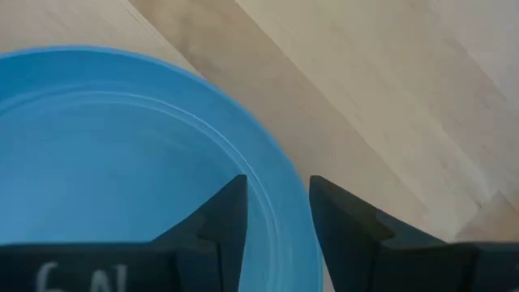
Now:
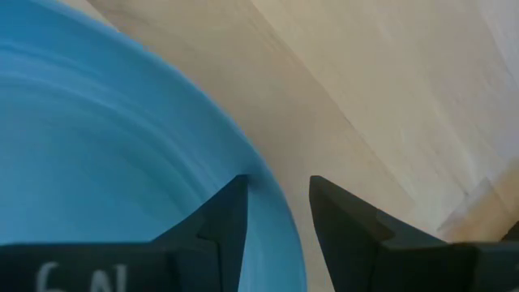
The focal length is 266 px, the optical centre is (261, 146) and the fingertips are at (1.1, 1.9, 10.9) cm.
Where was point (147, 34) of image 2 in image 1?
[220, 79]
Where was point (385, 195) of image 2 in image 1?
[400, 201]
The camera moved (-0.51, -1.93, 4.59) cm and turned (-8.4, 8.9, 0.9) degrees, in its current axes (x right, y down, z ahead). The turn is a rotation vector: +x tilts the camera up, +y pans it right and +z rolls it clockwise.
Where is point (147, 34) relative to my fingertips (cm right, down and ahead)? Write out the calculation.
Same point in image 1: (220, 79)
Lens distortion: small
With the camera's turn undone = (220, 79) rotated by (8.4, -8.9, -0.9) degrees = (171, 33)
Disparity in x = 171 - 147 = 24 px
Pixels from centre = 171 - 261 = -90 px
Depth = (focal length * move right - pixels from centre * move ahead) / disparity = (266 * (-0.51) - (-90) * 4.59) / 24 = (-135.66 - (-413.1)) / 24 = 277.44 / 24 = 11.6 cm
Right of the camera = (x - centre x) * depth / focal length = (147 - 261) * 11.6 / 266 = -5.0 cm
Down from the camera = (y - centre y) * depth / focal length = (34 - 146) * 11.6 / 266 = -4.9 cm
Offset = (right, down, depth) - fingertips = (-5.0, -4.9, 11.6) - (1.1, 1.9, 10.9) = (-6.1, -6.8, 0.7) cm
Would the fingertips close on that exact spot? no
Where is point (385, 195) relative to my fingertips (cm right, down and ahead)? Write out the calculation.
Same point in image 1: (400, 201)
Lens distortion: small
With the camera's turn undone = (400, 201) rotated by (8.4, -8.9, -0.9) degrees = (349, 157)
Disparity in y = 157 - 195 = -38 px
Pixels from centre = 157 - 146 = 11 px
Depth = (focal length * move down - pixels from centre * move ahead) / disparity = (266 * (-1.93) - 11 * 4.59) / (-38) = (-513.38 - 50.49) / (-38) = -563.87 / (-38) = 14.8 cm
Right of the camera = (x - centre x) * depth / focal length = (385 - 261) * 14.8 / 266 = 6.9 cm
Down from the camera = (y - centre y) * depth / focal length = (195 - 146) * 14.8 / 266 = 2.7 cm
Offset = (right, down, depth) - fingertips = (6.9, 2.7, 14.8) - (1.1, 1.9, 10.9) = (5.8, 0.8, 3.9) cm
Would the fingertips close on that exact spot? no
